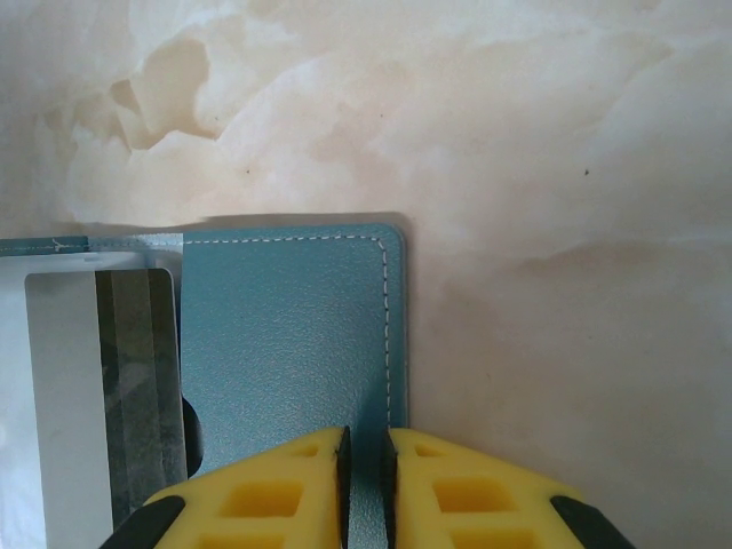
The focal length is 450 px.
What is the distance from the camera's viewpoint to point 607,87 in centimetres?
7.2

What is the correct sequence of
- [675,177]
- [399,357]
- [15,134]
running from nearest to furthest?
[675,177] < [399,357] < [15,134]

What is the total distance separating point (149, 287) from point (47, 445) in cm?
6.3

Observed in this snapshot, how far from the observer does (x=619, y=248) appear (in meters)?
0.073

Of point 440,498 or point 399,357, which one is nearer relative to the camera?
point 440,498

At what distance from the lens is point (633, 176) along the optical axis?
0.234ft

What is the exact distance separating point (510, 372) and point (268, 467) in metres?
0.046

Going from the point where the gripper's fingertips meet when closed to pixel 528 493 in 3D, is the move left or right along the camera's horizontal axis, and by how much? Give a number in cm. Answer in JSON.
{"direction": "right", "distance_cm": 2.3}

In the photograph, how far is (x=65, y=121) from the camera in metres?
0.143

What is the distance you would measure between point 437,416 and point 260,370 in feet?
0.136

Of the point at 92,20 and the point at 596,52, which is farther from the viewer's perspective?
the point at 92,20

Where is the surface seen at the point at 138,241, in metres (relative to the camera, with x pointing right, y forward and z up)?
(-0.064, 0.126, 0.011)

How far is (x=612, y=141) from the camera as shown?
0.237 feet

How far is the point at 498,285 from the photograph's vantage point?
0.083 m

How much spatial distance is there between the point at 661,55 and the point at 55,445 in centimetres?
17.0

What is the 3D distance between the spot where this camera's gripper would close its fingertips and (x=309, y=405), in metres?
0.016

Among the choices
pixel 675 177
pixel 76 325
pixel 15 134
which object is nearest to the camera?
pixel 675 177

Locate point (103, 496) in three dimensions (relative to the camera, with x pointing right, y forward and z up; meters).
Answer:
(-0.073, 0.123, -0.060)

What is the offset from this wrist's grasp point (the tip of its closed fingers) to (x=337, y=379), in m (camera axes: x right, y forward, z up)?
(-0.007, 0.003, 0.014)

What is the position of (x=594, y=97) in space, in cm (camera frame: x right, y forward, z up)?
(3.7, 7.3, 3.0)

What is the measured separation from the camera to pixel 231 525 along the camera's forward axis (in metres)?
0.058

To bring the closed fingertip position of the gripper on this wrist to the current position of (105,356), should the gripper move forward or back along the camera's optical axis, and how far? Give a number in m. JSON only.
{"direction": "forward", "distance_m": 0.026}

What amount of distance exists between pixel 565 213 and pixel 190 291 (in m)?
0.086

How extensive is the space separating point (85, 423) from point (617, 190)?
14.0cm

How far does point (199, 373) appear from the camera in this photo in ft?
0.361

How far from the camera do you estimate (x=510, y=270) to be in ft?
0.267

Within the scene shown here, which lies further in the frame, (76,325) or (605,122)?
(76,325)
